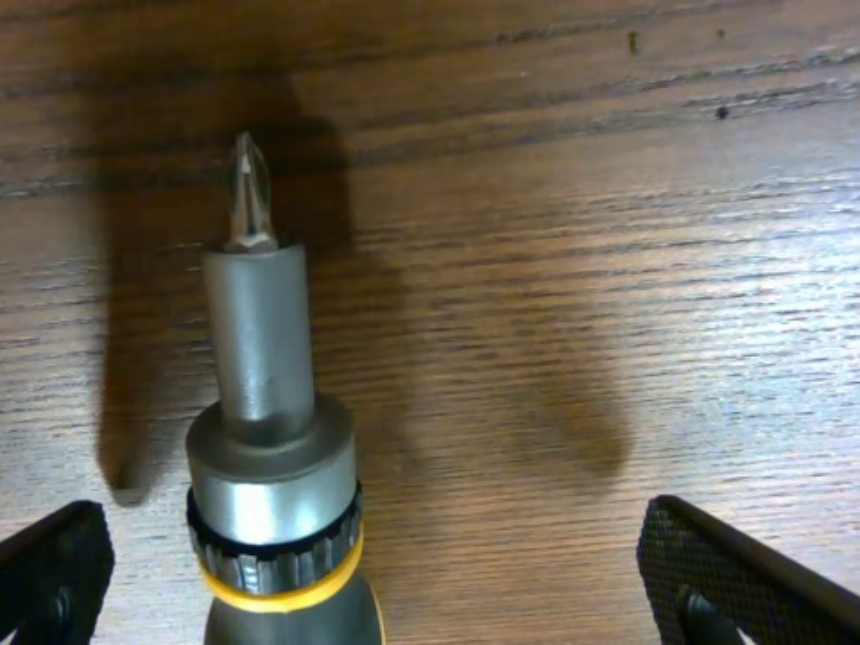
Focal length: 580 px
Work out how far left or right the screwdriver located at (276, 490) is from the claw. A rough figure will do. Use a full sentence. The off-center distance of the screwdriver located at (276, 490) from the gripper centerline is 1 cm to the left.
